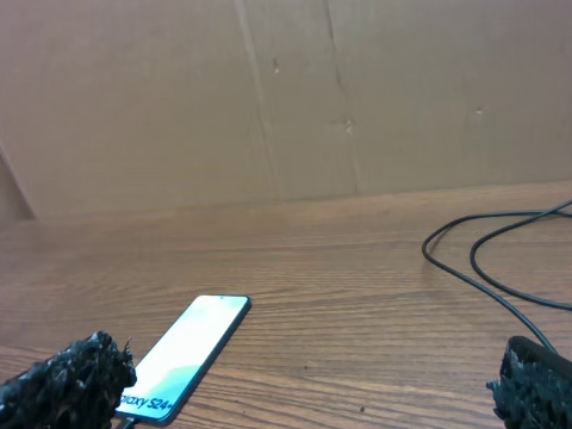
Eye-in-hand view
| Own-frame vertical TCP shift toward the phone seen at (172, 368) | Down |
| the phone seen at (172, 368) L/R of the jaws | Left |
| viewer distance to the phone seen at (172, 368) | 0.358 m |
